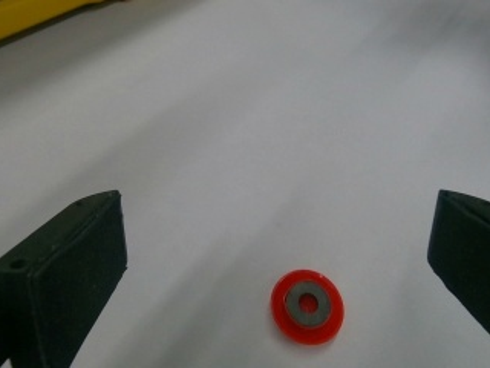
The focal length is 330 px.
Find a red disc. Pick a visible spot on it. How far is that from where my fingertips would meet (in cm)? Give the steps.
Where the fingertips would meet: at (270, 206), depth: about 11.4 cm
Red disc: at (308, 335), depth: about 12.8 cm
Ahead = object depth - fingertip depth = 12.8 - 11.4 = 1.4 cm
Right of the fingertips: about 1.6 cm
Down from the fingertips: about 5.1 cm
Distance = sqrt(ahead^2 + right^2 + down^2) = sqrt(1.4^2 + 1.6^2 + 5.1^2) = 5.5 cm
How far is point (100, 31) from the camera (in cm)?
23.4
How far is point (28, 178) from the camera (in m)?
0.162
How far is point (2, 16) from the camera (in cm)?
20.1
